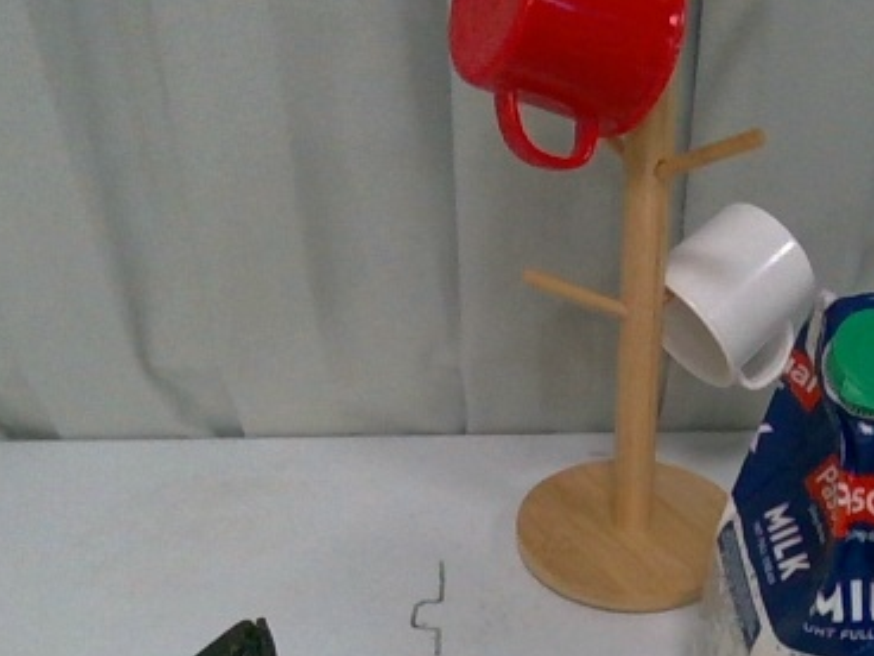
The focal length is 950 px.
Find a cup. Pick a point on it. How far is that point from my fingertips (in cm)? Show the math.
Where the fingertips would meet: pixel (643, 630), depth ≈ 10.2 cm
Cup: pixel (568, 22), depth ≈ 33.3 cm
Forward = object depth − fingertip depth = 33.3 − 10.2 = 23.1 cm
Right of the fingertips ≈ -0.6 cm
Down from the fingertips ≈ -16.5 cm
Total distance = √(forward² + right² + down²) = √(23.1² + (-0.6)² + (-16.5)²) = 28.4 cm
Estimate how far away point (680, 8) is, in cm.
35.3
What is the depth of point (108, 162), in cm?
49.5
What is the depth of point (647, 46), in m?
0.350
